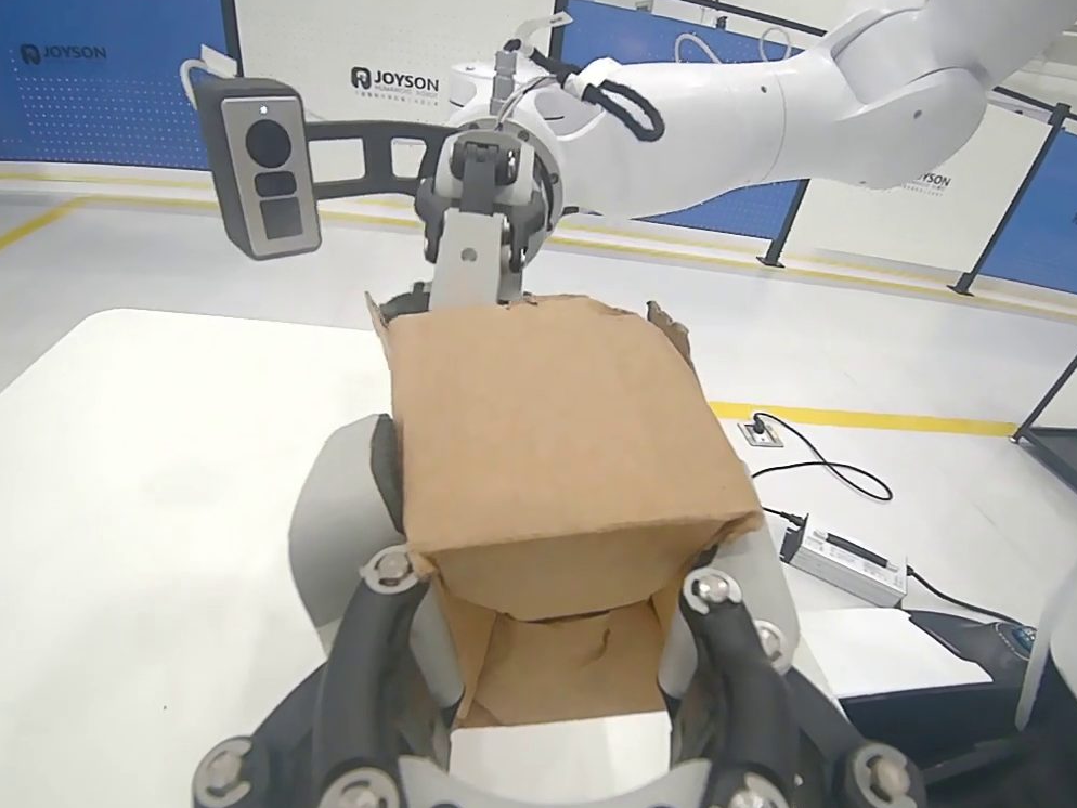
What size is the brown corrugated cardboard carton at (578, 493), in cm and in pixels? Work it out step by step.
Real span ≈ 10.3 cm
Edges: (554, 298), (607, 713)
Apparent span = √((607 − 554)² + (713 − 298)²) = 418 px
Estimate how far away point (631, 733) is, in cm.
27.7
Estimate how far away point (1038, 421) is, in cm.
200.1
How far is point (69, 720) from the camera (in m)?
0.23
